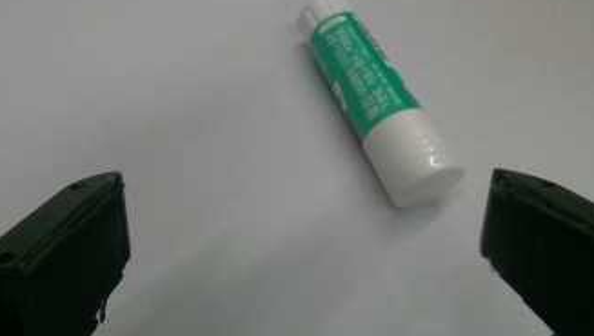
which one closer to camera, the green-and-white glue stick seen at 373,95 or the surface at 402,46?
The green-and-white glue stick seen at 373,95
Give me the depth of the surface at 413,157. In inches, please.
5.2 in
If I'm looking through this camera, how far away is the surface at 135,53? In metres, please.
0.175 m
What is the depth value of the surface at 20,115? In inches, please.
5.9 in
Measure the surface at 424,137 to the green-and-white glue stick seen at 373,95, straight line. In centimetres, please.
2.4 cm
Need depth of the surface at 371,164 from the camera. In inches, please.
6.2 in
